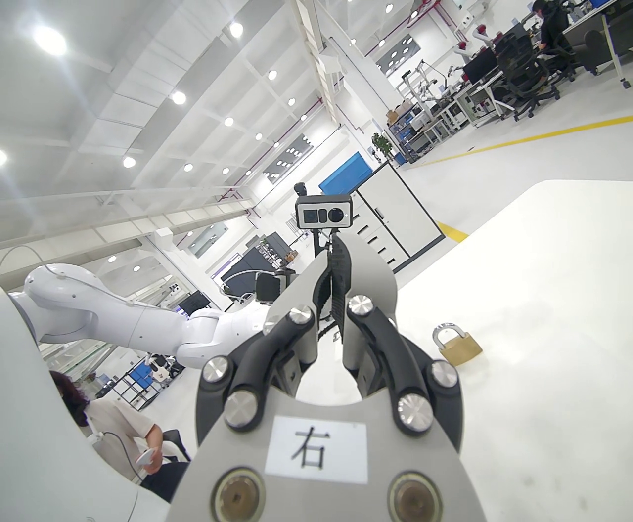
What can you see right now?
I see my gripper in front of me, a padlock on a white table to the right, a white robot arm and a seated person on the left, and desks, chairs and cabinets in a large room with ceiling lights.
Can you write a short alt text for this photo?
A robot gripper beside a white table with a brass padlock on it, in a large, bright workspace.
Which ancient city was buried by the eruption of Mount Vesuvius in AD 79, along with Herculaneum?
The Roman city of Pompeii was buried by that eruption.
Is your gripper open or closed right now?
Closed, or nearly so.
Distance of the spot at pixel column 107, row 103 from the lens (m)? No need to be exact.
2.7
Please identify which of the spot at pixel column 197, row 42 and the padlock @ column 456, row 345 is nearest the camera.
padlock @ column 456, row 345
